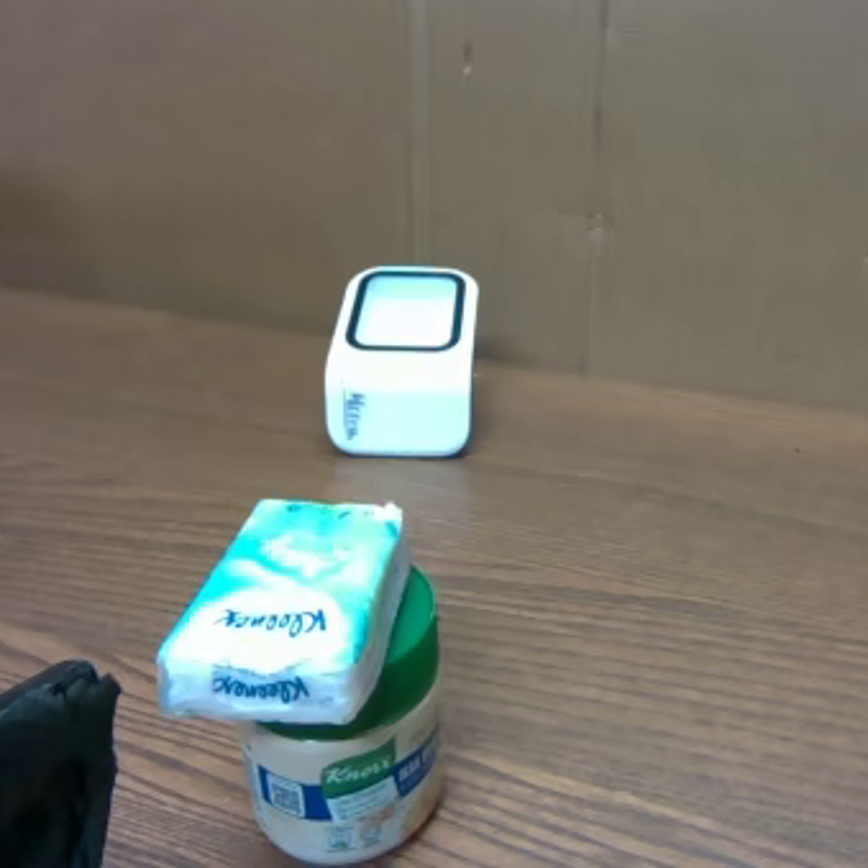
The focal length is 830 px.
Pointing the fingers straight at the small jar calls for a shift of 6.3 cm left and 13.5 cm down.
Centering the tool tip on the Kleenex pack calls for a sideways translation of 7.0 cm left.
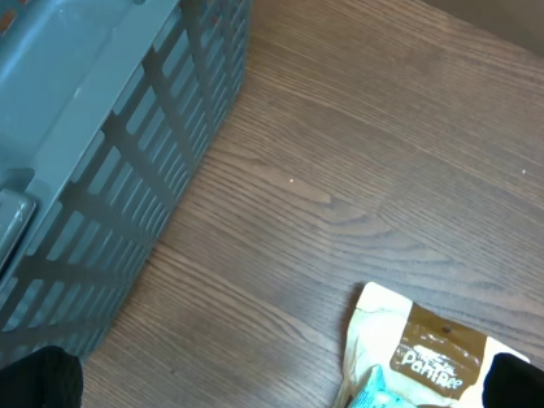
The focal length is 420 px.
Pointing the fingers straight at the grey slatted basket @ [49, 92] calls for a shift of 22.9 cm left and 0.4 cm up.
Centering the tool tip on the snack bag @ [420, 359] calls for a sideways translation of 11.9 cm right.
